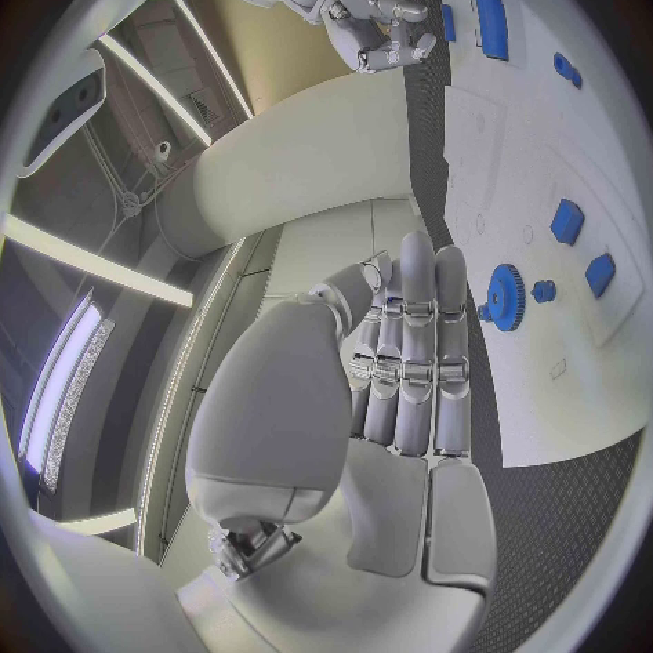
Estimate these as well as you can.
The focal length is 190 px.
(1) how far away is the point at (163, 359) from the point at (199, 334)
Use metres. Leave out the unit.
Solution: 0.38
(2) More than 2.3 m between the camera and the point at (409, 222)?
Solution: nope
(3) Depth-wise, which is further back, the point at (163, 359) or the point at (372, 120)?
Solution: point at (163, 359)
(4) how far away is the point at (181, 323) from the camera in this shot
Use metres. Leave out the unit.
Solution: 1.33
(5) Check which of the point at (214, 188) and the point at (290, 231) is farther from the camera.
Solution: point at (290, 231)
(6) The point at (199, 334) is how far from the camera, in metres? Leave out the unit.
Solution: 1.46
